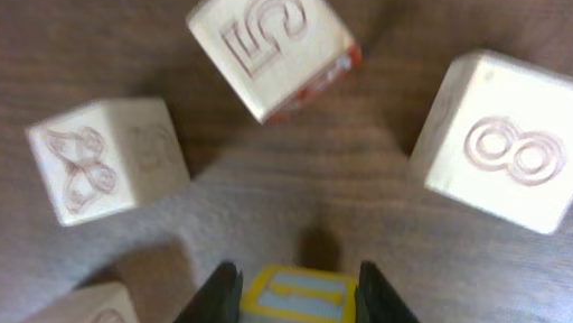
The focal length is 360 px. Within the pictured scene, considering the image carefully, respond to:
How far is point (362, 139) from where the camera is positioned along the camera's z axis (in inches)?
4.41

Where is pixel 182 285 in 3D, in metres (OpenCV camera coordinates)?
(-0.039, 0.046, 0.139)

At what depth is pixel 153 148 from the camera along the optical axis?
0.369ft

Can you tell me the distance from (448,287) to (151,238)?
10.5cm

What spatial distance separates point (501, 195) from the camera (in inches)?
2.97

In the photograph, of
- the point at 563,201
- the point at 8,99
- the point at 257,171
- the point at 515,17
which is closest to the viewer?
the point at 563,201

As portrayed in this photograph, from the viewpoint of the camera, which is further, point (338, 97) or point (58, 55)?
point (58, 55)

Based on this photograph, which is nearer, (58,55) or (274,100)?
(274,100)

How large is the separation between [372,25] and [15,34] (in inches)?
5.37

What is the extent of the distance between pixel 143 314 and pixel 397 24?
14.0cm

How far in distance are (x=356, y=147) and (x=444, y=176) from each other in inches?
1.50

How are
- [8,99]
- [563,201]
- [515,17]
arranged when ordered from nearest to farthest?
[563,201]
[515,17]
[8,99]

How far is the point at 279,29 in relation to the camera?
0.269 feet

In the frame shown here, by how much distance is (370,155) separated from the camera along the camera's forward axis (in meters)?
0.112

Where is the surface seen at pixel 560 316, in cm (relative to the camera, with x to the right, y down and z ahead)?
(8.0, 4.5, 10.5)

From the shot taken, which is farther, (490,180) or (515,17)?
(515,17)

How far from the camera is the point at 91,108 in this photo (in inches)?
3.92

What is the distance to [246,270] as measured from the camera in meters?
0.130

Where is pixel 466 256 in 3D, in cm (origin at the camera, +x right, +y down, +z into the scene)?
(5.5, 2.9, 11.0)

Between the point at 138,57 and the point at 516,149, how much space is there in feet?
0.390

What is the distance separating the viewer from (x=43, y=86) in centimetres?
14.1

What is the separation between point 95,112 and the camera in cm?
9.9
